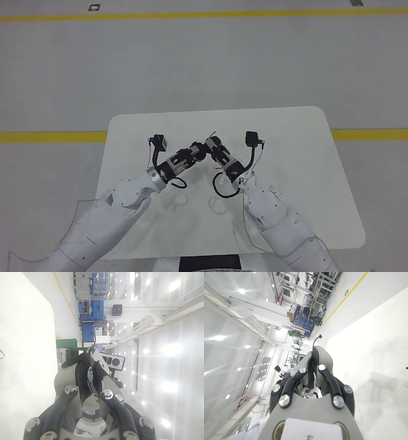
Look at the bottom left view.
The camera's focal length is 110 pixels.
depth reading for the spot at pixel (164, 355): 5.31 metres
depth of the spot at pixel (189, 349): 4.52 metres
range to the spot at pixel (53, 391): 0.58 metres
nearest pick (the spot at pixel (148, 434), the spot at pixel (95, 410)): The spot at pixel (148, 434)
which farther the spot at pixel (99, 335) or the spot at pixel (173, 427): The spot at pixel (99, 335)
line length the spot at pixel (148, 434) to the spot at pixel (53, 391): 0.62 metres
